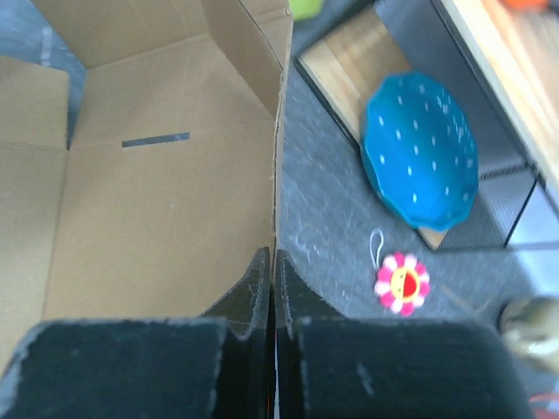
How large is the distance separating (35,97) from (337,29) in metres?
0.323

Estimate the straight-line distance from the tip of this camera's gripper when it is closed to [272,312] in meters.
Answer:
0.064

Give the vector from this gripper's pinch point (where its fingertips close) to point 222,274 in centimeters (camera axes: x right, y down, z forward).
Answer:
(-2.6, 1.2, 2.5)

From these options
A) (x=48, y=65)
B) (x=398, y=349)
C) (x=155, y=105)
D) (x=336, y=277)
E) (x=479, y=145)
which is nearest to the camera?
(x=398, y=349)

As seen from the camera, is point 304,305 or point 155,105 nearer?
point 304,305

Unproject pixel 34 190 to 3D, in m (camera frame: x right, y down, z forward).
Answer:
(-0.168, -0.014, 0.233)

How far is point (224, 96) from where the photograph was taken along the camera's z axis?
0.191m

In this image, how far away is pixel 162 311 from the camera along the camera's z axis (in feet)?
0.613

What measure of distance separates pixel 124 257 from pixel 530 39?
37.5cm

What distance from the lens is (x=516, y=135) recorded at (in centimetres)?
28.4

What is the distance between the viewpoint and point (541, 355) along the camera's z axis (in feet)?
1.346

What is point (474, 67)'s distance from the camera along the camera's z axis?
10.58 inches

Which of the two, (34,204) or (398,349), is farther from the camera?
(34,204)

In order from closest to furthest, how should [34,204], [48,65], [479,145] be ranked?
[34,204] → [48,65] → [479,145]

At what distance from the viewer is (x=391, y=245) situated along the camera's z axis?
0.413 m

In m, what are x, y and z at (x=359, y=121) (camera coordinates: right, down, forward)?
(0.095, -0.103, 0.396)

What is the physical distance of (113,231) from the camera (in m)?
0.210

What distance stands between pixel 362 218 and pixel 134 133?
26.8 centimetres

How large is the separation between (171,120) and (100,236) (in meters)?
0.087

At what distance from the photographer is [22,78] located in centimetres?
22.0

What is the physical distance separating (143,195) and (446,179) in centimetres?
38.2

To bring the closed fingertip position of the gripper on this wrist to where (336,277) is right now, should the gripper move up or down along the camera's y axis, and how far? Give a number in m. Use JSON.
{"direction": "down", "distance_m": 0.051}

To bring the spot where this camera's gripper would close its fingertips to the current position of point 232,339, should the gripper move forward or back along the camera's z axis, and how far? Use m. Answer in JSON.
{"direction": "back", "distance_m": 0.111}

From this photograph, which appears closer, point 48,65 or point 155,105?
point 155,105

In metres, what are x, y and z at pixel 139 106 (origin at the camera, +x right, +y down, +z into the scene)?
(-0.090, -0.068, 0.220)

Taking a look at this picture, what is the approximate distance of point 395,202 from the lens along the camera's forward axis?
0.372m

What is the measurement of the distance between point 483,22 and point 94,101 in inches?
11.94
